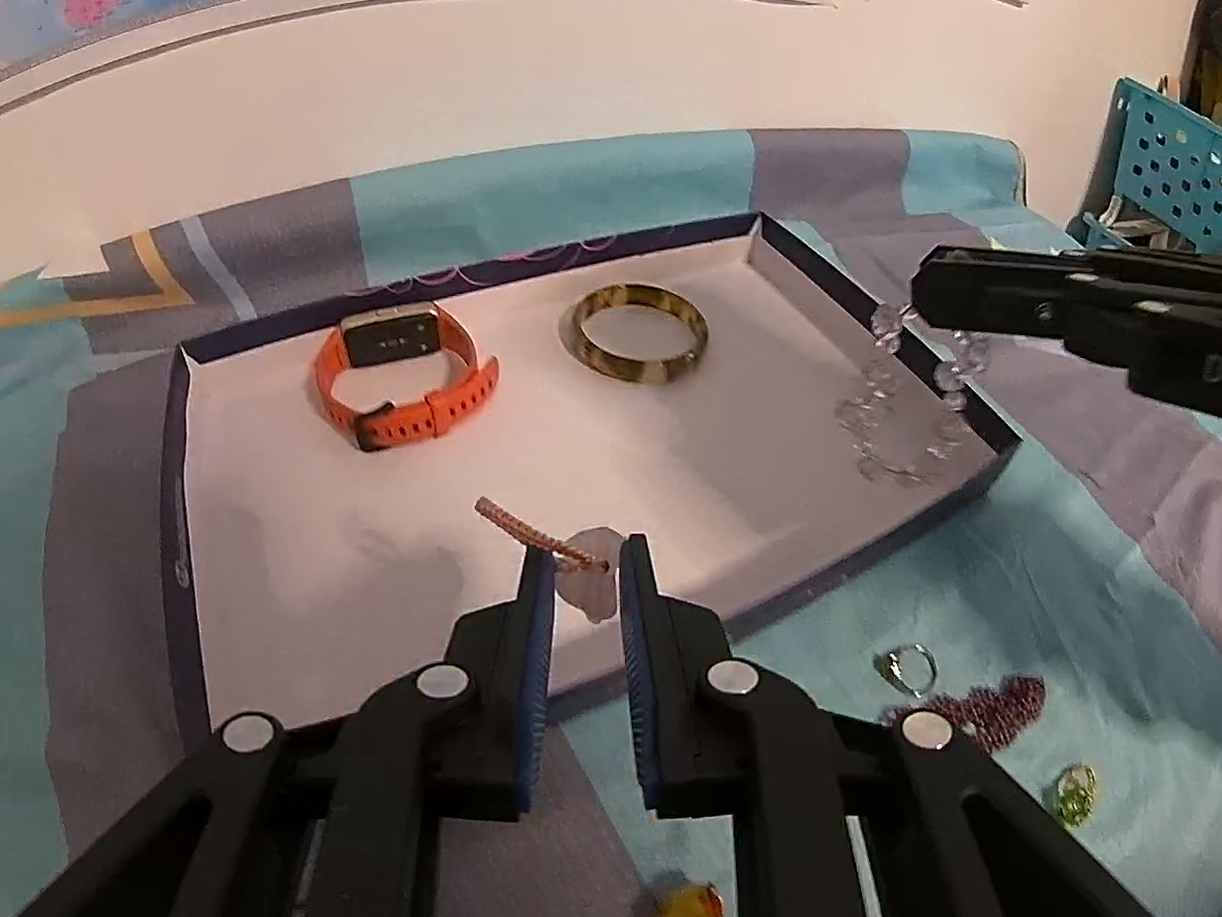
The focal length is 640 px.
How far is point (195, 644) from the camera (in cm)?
14.8
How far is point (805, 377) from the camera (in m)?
0.28
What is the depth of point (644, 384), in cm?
26.5
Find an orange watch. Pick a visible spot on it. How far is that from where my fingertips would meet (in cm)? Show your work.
Where the fingertips would meet: pixel (580, 561), depth ≈ 13.1 cm
Orange watch: pixel (394, 332), depth ≈ 25.8 cm
Forward = object depth - fingertip depth = 25.8 - 13.1 = 12.7 cm
Right of the fingertips ≈ -7.8 cm
Down from the fingertips ≈ -6.1 cm
Straight-line distance = sqrt(forward^2 + right^2 + down^2) = sqrt(12.7^2 + (-7.8)^2 + (-6.1)^2) = 16.1 cm
